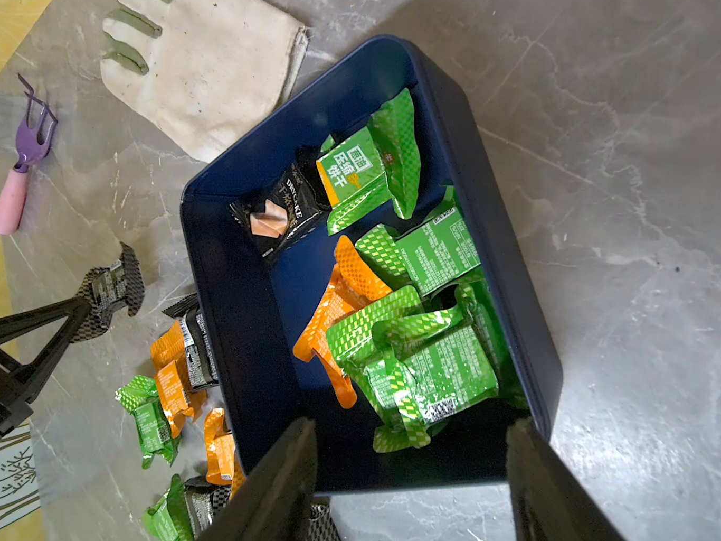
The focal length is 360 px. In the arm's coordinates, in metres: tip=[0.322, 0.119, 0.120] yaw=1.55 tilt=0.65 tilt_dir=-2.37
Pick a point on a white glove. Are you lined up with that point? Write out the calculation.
White glove: pixel (202, 61)
Going straight down, the gripper lands at: (497, 336)
Gap right in the picture ≈ -0.252 m
Gap up in the picture ≈ 0.183 m
Picture right, in the arm's axes = (cos(yaw), sin(yaw)) = (cos(1.55), sin(1.55)) = (0.021, 1.000)
Picture up, in the arm's axes = (-sin(yaw), cos(yaw)) = (-1.000, 0.021)
Move = gap right * picture right + gap up * picture up = -0.252 * (0.021, 1.000) + 0.183 * (-1.000, 0.021) = (-0.188, -0.248) m
Goal = tip + move = (0.322, 0.119) + (-0.188, -0.248) = (0.134, -0.129) m
Distance to move = sqrt((-0.188)^2 + (-0.248)^2) = 0.311 m
Lined up (within 0.02 m)? 0.311 >= 0.02, so no
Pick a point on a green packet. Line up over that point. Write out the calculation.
Green packet: pixel (139, 395)
Going straight down, the gripper lands at: (497, 336)
Gap right in the picture ≈ -0.350 m
Gap up in the picture ≈ -0.104 m
Picture right, in the arm's axes = (cos(yaw), sin(yaw)) = (cos(1.55), sin(1.55)) = (0.021, 1.000)
Picture up, in the arm's axes = (-sin(yaw), cos(yaw)) = (-1.000, 0.021)
Move = gap right * picture right + gap up * picture up = -0.350 * (0.021, 1.000) + (-0.104) * (-1.000, 0.021) = (0.097, -0.352) m
Goal = tip + move = (0.322, 0.119) + (0.097, -0.352) = (0.419, -0.233) m
Distance to move = sqrt(0.097^2 + (-0.352)^2) = 0.365 m
Lined up to begin with (within 0.02 m)? 0.365 >= 0.02, so no
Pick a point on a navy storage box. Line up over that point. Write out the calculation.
Navy storage box: pixel (259, 305)
Going straight down, the gripper lands at: (497, 336)
Gap right in the picture ≈ -0.176 m
Gap up in the picture ≈ -0.003 m
Picture right, in the arm's axes = (cos(yaw), sin(yaw)) = (cos(1.55), sin(1.55)) = (0.021, 1.000)
Picture up, in the arm's axes = (-sin(yaw), cos(yaw)) = (-1.000, 0.021)
Move = gap right * picture right + gap up * picture up = -0.176 * (0.021, 1.000) + (-0.003) * (-1.000, 0.021) = (-0.001, -0.176) m
Goal = tip + move = (0.322, 0.119) + (-0.001, -0.176) = (0.321, -0.057) m
Distance to move = sqrt((-0.001)^2 + (-0.176)^2) = 0.176 m
Lined up to begin with (within 0.02 m)? 0.176 >= 0.02, so no
